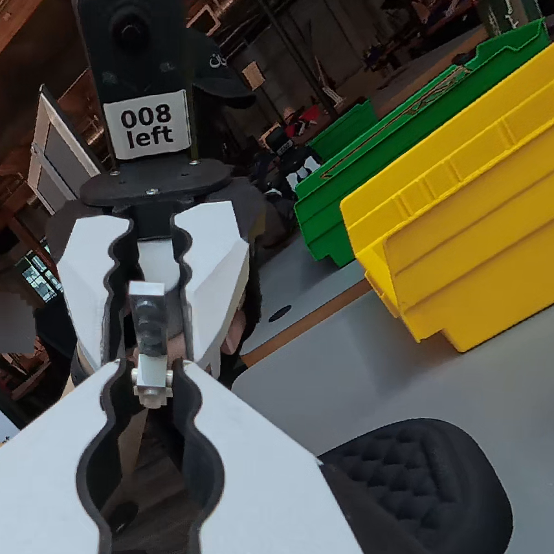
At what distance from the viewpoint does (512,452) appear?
0.907 ft

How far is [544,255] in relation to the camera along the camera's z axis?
0.370m

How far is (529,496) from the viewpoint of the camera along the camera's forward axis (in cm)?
24.6

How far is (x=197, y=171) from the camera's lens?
0.265 meters

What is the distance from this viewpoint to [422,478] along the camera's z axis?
264 millimetres

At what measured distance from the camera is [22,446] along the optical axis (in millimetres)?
86

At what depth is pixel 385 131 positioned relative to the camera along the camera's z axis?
0.687 m
